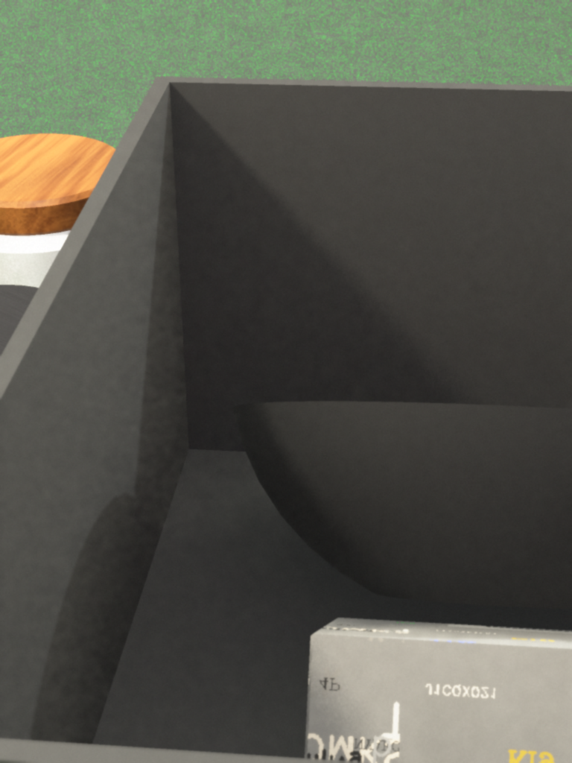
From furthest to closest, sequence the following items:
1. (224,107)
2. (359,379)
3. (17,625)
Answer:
(359,379)
(224,107)
(17,625)

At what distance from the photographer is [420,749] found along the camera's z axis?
1.684 feet

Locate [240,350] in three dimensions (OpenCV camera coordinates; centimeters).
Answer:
(-1.9, -1.3, 74.5)

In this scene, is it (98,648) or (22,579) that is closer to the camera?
(22,579)

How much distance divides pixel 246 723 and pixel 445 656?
119 millimetres

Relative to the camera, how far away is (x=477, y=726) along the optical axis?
1.680 ft

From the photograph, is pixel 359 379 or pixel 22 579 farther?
pixel 359 379

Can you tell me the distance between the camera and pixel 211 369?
75.1 cm

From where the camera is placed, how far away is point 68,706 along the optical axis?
0.56 m

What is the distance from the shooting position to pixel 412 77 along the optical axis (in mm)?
4055

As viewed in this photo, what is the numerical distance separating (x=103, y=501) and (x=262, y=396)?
0.16 metres

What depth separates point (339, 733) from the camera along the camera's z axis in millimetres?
516

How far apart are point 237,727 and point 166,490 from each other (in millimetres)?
140

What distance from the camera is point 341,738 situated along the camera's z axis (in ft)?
1.69

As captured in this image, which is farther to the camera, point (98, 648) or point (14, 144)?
point (14, 144)

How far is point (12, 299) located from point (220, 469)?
0.16m

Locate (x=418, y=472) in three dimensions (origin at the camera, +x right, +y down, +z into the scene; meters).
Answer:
(0.041, 0.028, 0.551)

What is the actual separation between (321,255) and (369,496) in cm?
17.9

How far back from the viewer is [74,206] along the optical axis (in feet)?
2.32

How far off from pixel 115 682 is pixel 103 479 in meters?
0.08

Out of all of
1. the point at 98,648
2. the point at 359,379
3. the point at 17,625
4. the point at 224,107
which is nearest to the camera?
the point at 17,625

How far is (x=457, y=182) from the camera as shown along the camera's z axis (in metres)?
0.70

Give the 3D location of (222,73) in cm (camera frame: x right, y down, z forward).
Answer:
(-14.8, -71.5, 410.7)
